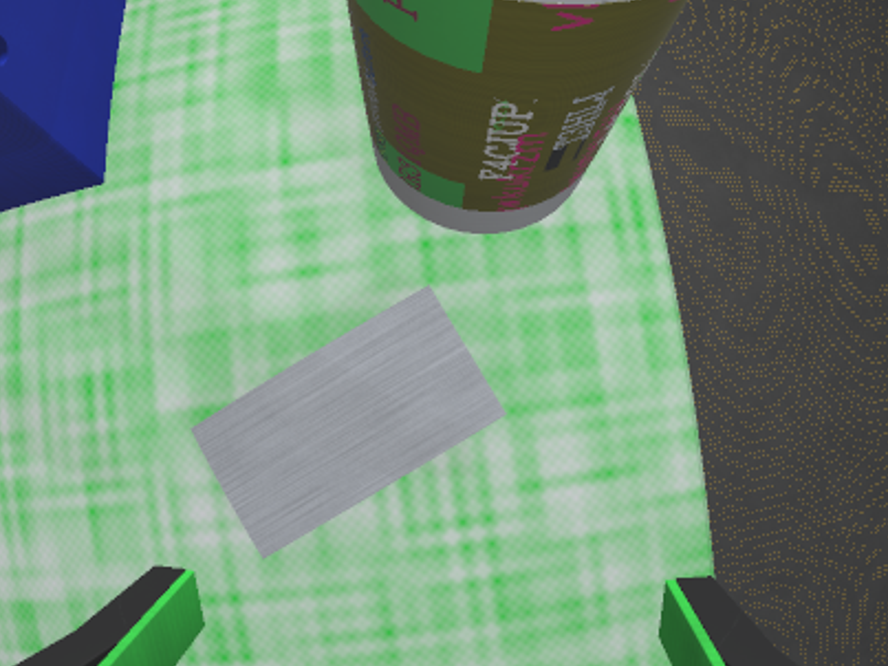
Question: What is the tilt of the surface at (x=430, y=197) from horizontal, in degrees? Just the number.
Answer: 89

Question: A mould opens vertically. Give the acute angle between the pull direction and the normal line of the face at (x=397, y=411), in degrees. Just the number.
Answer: 0

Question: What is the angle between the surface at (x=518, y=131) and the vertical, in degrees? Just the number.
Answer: 0

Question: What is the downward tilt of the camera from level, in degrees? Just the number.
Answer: 80

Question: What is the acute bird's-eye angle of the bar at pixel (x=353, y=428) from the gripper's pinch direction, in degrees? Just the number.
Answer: 31

